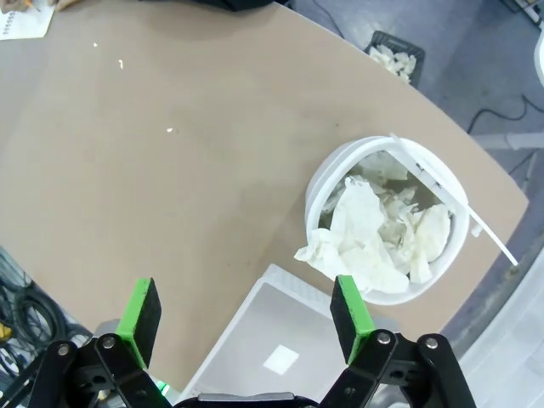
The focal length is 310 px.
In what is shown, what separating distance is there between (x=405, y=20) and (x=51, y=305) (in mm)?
1610

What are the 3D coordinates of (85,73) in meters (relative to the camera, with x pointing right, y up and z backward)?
(-0.275, 0.203, -0.367)

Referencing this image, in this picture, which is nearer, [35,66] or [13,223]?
[35,66]

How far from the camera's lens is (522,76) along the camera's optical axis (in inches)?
40.61

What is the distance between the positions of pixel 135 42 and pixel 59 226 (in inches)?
12.29

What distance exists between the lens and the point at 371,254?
24.6 centimetres

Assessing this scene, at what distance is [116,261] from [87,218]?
0.08 m

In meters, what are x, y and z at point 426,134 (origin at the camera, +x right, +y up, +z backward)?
(0.191, 0.095, -0.344)

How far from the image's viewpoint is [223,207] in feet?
1.27

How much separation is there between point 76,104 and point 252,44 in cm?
27.4

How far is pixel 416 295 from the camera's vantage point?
24.6cm

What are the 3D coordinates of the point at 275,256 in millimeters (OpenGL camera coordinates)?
(5, -58, -396)

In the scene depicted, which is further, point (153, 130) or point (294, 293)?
point (153, 130)

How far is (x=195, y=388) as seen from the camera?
446mm

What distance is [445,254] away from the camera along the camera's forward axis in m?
0.24

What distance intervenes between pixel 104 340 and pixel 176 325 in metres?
0.38

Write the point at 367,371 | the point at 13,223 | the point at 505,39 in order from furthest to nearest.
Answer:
the point at 505,39 → the point at 13,223 → the point at 367,371

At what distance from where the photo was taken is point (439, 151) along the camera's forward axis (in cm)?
34.6

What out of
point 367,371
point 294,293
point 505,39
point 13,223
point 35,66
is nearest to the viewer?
point 367,371

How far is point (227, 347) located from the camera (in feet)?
1.42

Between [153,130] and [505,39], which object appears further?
[505,39]

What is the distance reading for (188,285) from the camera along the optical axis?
16.47 inches
